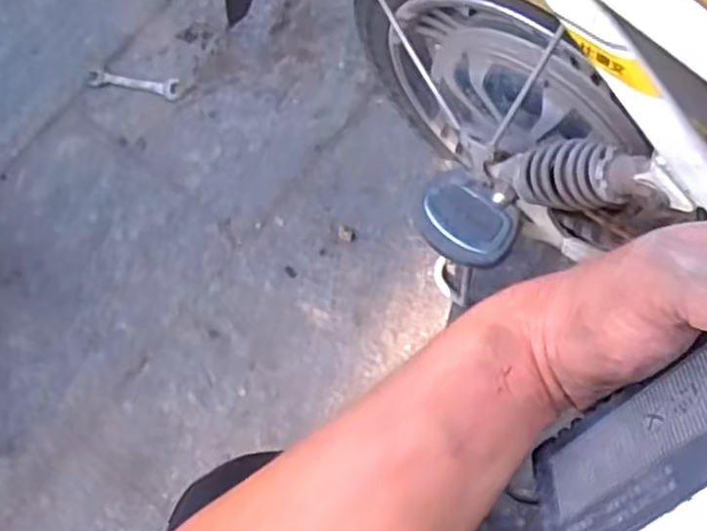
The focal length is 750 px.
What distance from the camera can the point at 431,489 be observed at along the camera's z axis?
0.917 ft

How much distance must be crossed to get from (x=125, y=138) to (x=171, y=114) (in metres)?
0.066

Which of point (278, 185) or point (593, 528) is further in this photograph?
point (278, 185)

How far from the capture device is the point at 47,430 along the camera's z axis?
93.6cm

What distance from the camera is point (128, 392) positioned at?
0.925 m

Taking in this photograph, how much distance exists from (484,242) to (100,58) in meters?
0.674

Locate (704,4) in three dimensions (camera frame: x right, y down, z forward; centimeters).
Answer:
(15.6, -11.5, 32.4)

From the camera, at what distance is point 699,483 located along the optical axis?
0.761ft

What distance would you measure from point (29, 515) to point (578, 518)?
803 mm

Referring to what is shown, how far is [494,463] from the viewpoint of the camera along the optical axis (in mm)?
288

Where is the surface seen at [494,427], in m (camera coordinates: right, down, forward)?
(0.055, 0.064, 0.286)

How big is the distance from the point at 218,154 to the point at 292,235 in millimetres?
147

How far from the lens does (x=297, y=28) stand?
1.046 metres

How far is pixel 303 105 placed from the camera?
1.003 metres

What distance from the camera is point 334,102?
0.998m

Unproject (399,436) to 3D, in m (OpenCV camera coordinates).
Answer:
(0.018, 0.065, 0.283)

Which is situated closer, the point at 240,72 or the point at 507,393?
the point at 507,393

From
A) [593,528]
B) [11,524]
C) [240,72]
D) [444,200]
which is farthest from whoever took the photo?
[240,72]

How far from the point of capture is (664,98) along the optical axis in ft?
1.257

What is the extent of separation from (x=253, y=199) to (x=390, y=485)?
0.723 metres

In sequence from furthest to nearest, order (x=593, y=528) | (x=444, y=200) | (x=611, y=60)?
(x=444, y=200) > (x=611, y=60) > (x=593, y=528)

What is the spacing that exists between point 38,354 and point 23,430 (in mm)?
92
